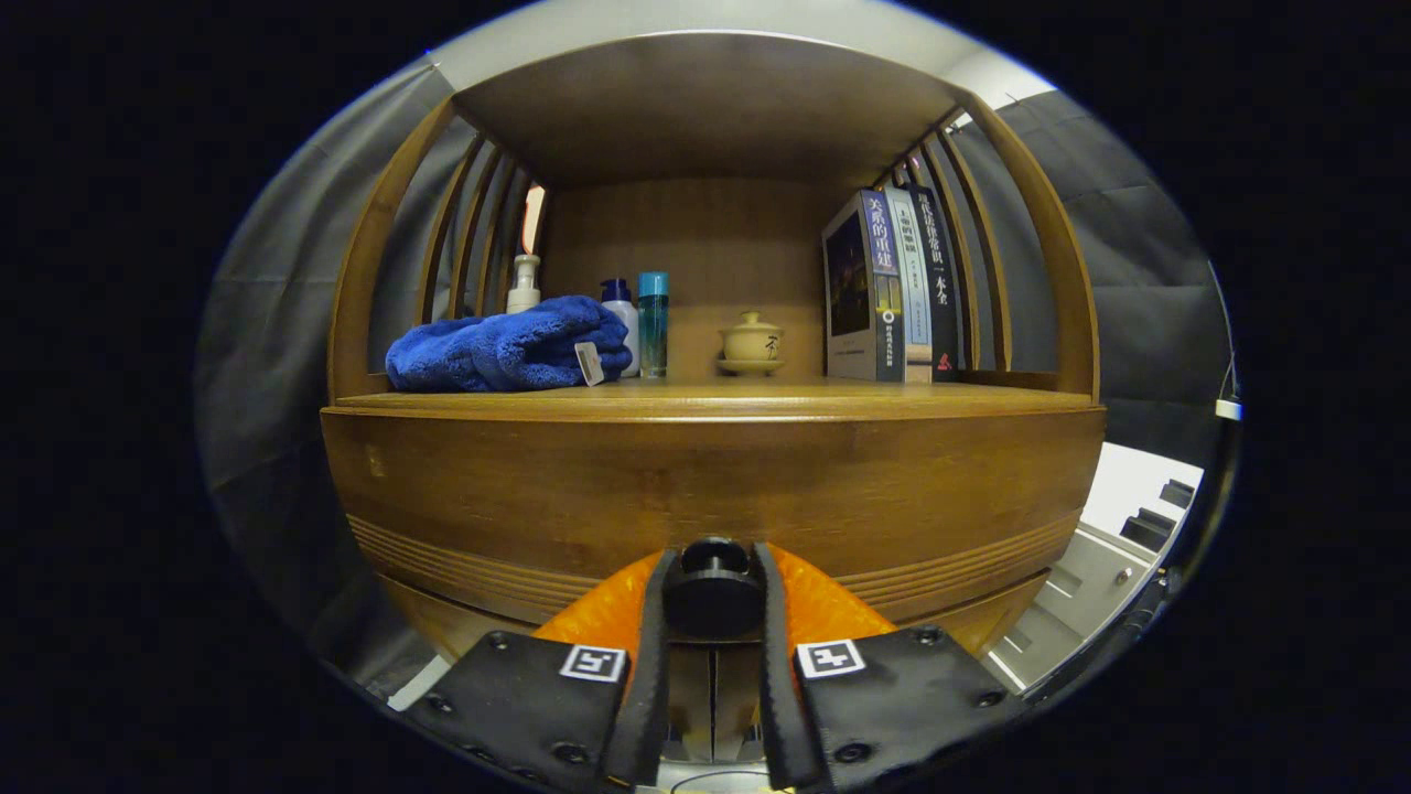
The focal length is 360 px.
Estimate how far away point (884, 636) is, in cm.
6.7
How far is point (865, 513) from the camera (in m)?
0.156
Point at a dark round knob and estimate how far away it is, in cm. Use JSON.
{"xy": [712, 597], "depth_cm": 11.1}
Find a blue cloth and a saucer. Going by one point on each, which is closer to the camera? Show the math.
Blue cloth: pixel (502, 351), depth ≈ 18.1 cm
Saucer: pixel (752, 367), depth ≈ 43.5 cm
Comparison: 18.1 < 43.5
Closer to the camera: blue cloth
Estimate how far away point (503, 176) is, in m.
0.314
